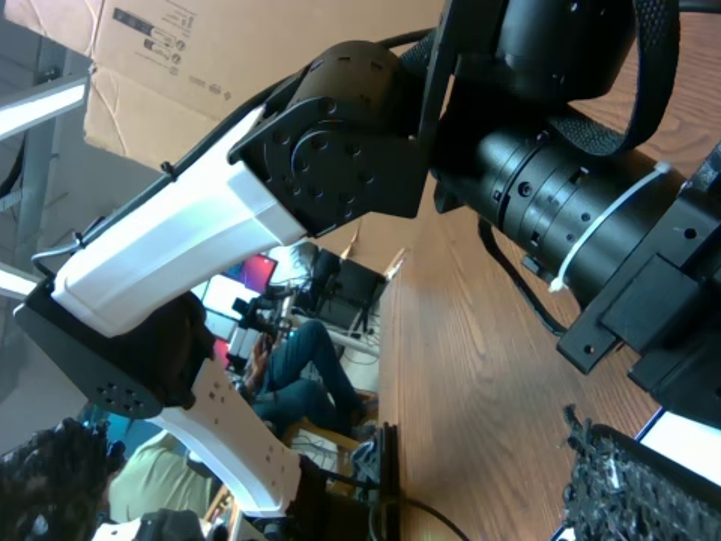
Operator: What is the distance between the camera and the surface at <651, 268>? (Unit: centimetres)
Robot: 13.9 centimetres
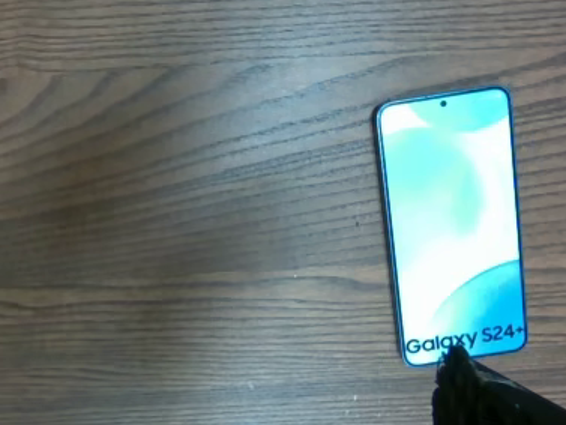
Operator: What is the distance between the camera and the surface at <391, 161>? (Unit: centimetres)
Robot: 28.6 centimetres
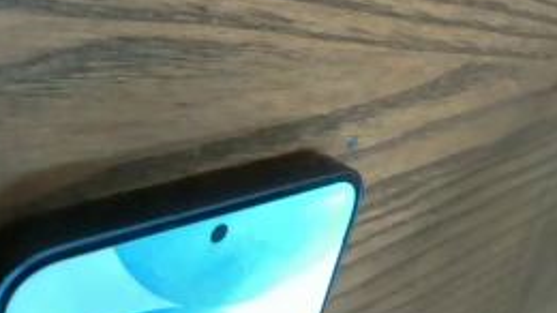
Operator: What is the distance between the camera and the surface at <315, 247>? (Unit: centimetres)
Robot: 13.2 centimetres
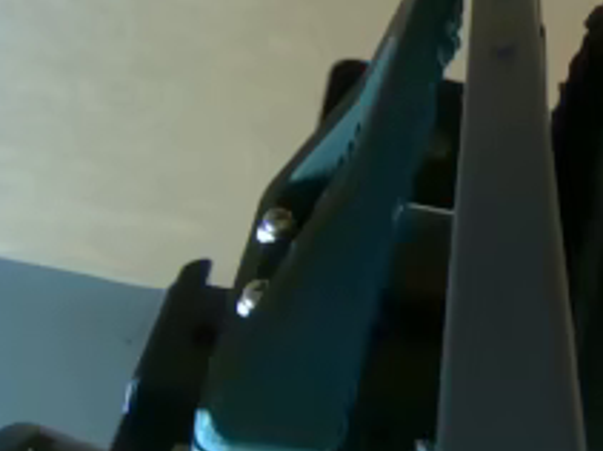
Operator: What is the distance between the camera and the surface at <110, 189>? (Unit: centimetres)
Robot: 70.6 centimetres
